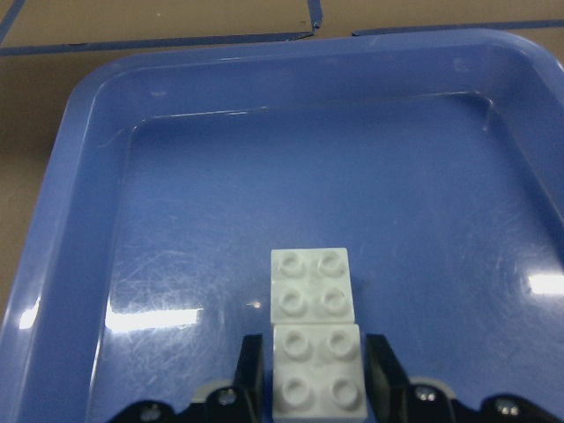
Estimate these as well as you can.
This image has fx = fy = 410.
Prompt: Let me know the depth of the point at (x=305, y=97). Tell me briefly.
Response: About 9.8 inches from the camera.

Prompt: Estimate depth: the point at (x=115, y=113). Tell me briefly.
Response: 9.0 inches, roughly.

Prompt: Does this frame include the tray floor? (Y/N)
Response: Y

